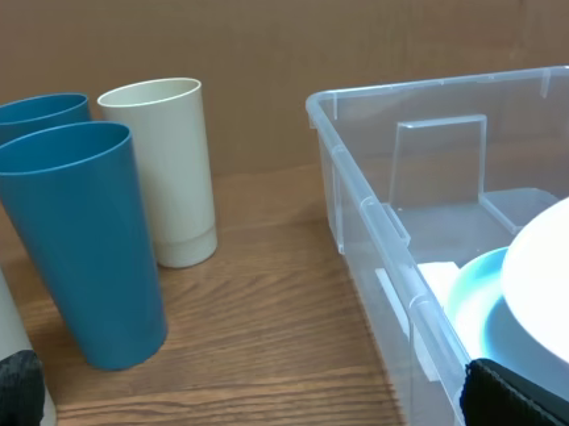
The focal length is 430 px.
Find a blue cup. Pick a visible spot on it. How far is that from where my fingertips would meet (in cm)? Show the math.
Where the fingertips would meet: pixel (252, 373), depth ≈ 9.5 cm
Blue cup: pixel (61, 172), depth ≈ 23.1 cm
Forward = object depth - fingertip depth = 23.1 - 9.5 = 13.6 cm
Right of the fingertips ≈ -10.5 cm
Down from the fingertips ≈ -6.1 cm
Total distance = √(forward² + right² + down²) = √(13.6² + (-10.5)² + (-6.1)²) = 18.2 cm
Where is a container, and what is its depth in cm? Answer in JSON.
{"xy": [456, 153], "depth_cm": 45.0}
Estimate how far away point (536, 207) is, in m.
0.446
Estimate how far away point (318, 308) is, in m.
0.356
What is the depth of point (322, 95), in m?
0.417
